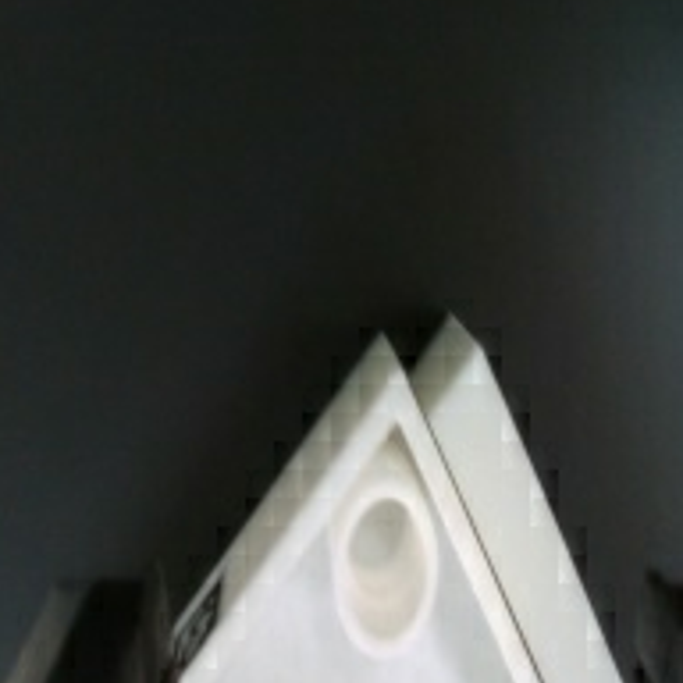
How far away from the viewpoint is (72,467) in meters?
0.190

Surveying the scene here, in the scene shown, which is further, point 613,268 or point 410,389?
point 613,268

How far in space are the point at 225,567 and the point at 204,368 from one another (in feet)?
0.125

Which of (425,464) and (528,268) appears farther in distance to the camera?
(528,268)

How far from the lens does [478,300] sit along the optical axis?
0.197 metres

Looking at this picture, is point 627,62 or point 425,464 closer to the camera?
point 425,464

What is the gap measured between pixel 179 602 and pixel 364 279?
0.294 ft

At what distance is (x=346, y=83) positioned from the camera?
185mm

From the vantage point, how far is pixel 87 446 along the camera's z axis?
190 mm

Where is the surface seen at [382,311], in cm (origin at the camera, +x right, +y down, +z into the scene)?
(1.4, -0.6, 19.4)

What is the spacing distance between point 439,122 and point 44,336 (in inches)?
5.29

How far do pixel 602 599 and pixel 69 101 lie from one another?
21.2 centimetres

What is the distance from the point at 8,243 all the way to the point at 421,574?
142 mm

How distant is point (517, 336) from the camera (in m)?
0.200

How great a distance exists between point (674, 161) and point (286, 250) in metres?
0.140

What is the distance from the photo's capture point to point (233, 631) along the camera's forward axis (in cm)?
16.7

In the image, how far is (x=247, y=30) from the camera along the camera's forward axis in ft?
0.590

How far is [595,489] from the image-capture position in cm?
20.9

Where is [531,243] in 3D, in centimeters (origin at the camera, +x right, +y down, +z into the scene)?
(6.8, -2.0, 19.6)

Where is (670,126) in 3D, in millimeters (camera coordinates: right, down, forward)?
(118, -43, 197)

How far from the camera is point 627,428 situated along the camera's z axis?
208 mm
